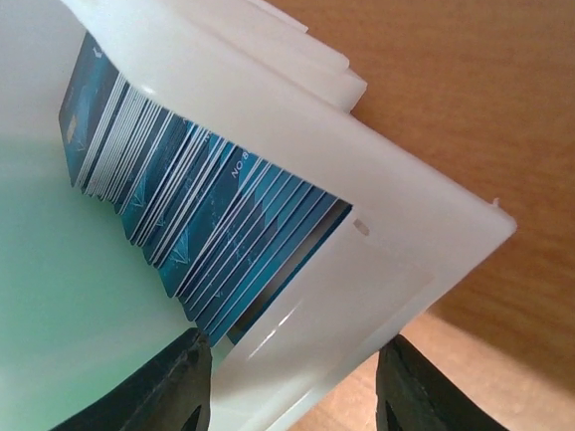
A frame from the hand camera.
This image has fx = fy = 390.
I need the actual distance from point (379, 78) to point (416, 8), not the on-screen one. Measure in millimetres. 19 millimetres
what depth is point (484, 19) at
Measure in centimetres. 9.1 centimetres
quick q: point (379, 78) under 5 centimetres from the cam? no
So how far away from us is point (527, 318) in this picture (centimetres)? 9.2 centimetres
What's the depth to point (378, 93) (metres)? 0.108 metres
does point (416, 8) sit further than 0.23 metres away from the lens no
